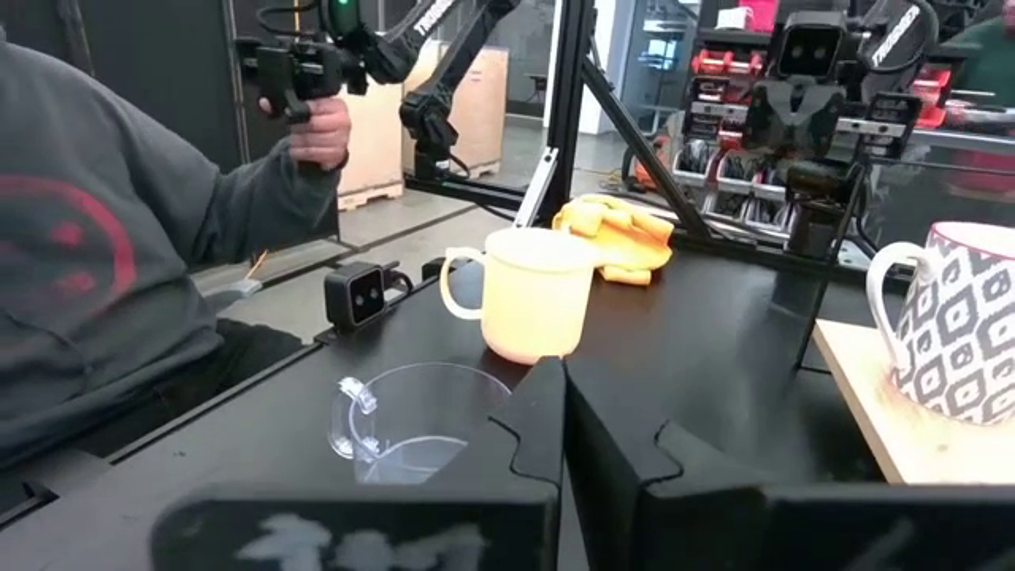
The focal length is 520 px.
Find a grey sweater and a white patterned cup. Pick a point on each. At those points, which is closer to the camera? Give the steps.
Grey sweater: at (124, 211), depth: about 61.8 cm
White patterned cup: at (949, 343), depth: about 29.8 cm
Depths: 29.8 < 61.8
Closer to the camera: white patterned cup
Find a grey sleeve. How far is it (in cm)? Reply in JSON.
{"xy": [248, 211], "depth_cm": 71.3}
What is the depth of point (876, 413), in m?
0.311
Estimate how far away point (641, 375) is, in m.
0.415
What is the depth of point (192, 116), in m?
2.212
